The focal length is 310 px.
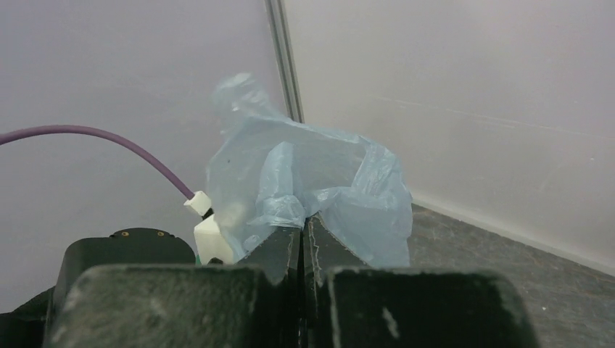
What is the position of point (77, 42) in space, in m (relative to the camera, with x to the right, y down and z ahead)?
(-0.325, -0.189, 0.442)

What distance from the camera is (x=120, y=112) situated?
20.28 inches

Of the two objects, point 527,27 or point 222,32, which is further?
point 222,32

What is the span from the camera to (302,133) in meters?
0.169

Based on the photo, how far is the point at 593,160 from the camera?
0.488 metres

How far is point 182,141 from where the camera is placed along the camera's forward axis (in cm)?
62.1

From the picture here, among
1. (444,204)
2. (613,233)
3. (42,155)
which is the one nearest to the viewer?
(42,155)

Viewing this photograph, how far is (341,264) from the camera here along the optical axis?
0.252ft

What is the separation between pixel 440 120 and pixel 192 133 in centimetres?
49.4

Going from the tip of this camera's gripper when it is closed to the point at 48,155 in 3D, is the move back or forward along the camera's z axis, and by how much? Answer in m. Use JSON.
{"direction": "forward", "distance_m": 0.306}

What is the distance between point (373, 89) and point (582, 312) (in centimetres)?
52.8

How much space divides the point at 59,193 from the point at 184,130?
0.230m

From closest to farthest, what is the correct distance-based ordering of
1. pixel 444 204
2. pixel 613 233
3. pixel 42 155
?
pixel 42 155 → pixel 613 233 → pixel 444 204

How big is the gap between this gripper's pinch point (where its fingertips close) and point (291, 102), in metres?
0.698

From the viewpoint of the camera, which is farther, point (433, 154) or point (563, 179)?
point (433, 154)

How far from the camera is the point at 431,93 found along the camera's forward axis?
593mm

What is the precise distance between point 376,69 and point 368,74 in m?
0.022

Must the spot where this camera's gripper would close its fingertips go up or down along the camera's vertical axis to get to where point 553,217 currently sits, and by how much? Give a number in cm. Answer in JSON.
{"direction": "down", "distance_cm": 6.3}

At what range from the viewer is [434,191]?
2.347ft

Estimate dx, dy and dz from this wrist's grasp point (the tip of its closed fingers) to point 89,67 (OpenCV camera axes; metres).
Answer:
(-0.321, -0.178, 0.313)

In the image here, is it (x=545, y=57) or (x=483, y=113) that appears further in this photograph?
(x=483, y=113)

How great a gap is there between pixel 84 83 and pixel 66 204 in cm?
19.4

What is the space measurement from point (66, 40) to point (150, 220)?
334 millimetres

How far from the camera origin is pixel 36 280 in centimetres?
49.4

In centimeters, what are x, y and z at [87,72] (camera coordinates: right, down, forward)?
(-32.5, -15.3, 46.2)

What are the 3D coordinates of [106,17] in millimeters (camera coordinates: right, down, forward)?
(-295, -233, 459)

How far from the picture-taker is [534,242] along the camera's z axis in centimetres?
60.7
